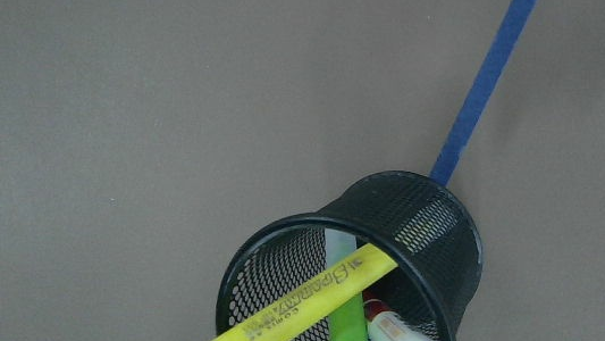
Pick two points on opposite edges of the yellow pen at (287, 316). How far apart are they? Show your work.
Real span ~ 1.6 cm
Edge pixels: (277, 300), (299, 335)
Span in pixels = sqrt((299 - 277)**2 + (335 - 300)**2) = 41 px
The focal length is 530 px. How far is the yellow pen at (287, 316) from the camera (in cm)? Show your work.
Distance from the camera = focal length * real span / span in pixels = 530 * 1.6 / 41 = 20.7 cm
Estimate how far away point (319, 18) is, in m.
0.282
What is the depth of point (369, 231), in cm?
18.6
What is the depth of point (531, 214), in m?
0.252
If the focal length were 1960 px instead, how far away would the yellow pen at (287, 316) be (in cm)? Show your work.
Distance from the camera = focal length * real span / span in pixels = 1960 * 1.6 / 41 = 76.5 cm
